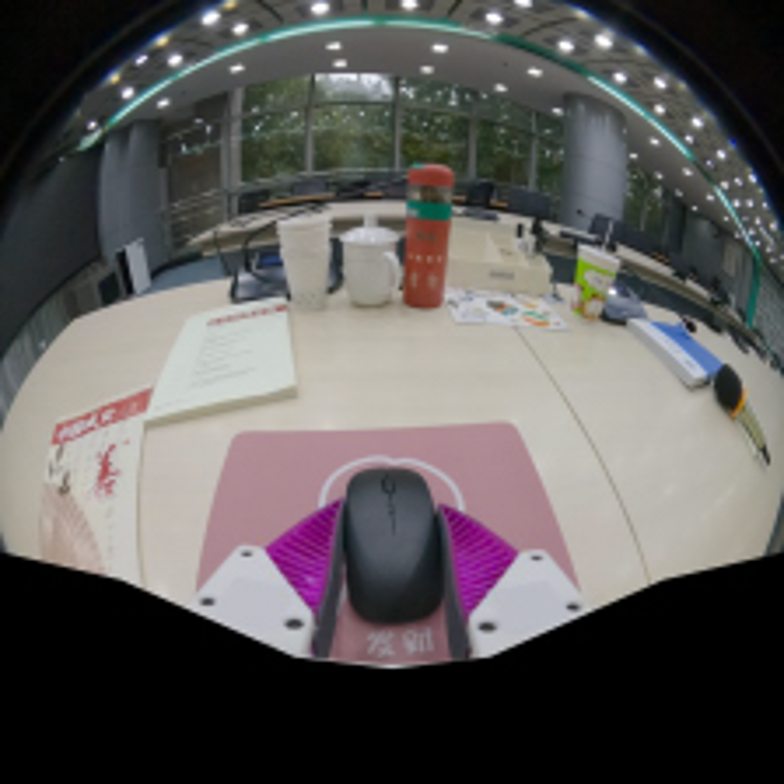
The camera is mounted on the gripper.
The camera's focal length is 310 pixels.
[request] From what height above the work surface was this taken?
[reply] 20 cm
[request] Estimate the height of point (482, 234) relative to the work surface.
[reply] 9 cm
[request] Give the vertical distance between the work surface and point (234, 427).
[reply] 0 cm
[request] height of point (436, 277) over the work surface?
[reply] 5 cm
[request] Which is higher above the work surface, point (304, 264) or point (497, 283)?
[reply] point (304, 264)
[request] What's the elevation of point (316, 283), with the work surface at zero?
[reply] 4 cm
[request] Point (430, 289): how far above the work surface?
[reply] 3 cm
